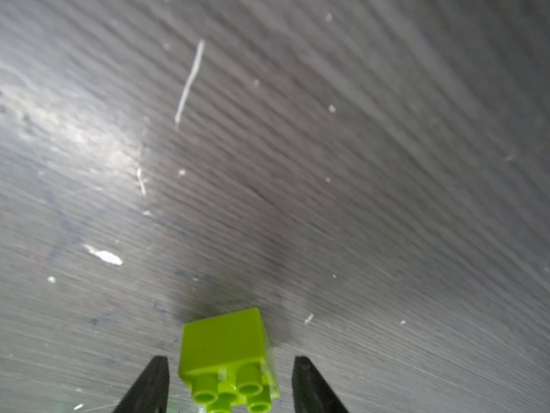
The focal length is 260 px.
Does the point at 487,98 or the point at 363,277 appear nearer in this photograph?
the point at 487,98

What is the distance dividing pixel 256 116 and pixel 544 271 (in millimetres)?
123

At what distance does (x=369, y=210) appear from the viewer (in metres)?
0.083

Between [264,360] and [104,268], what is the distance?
0.062 meters

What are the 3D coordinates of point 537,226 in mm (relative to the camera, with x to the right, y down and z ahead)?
(85, 7, 98)

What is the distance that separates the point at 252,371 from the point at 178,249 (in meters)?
0.047

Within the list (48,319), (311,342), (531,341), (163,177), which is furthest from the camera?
(531,341)

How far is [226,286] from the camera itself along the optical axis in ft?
0.302

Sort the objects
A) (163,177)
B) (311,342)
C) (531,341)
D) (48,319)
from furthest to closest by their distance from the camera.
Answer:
1. (531,341)
2. (311,342)
3. (48,319)
4. (163,177)

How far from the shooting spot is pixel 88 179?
0.206 feet

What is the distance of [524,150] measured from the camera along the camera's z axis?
0.081m

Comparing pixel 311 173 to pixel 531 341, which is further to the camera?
pixel 531 341

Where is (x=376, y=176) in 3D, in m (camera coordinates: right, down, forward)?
(0.027, -0.007, 0.077)

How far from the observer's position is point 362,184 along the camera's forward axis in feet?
0.256

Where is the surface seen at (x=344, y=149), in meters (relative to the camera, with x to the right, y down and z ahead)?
(0.017, -0.013, 0.071)

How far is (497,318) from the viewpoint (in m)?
0.128

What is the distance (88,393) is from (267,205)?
13.7 cm

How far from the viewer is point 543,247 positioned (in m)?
0.105

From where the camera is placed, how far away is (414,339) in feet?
0.423

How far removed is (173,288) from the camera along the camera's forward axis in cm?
8.9

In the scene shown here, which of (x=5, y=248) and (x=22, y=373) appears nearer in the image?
(x=5, y=248)

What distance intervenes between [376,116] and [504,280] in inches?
3.56
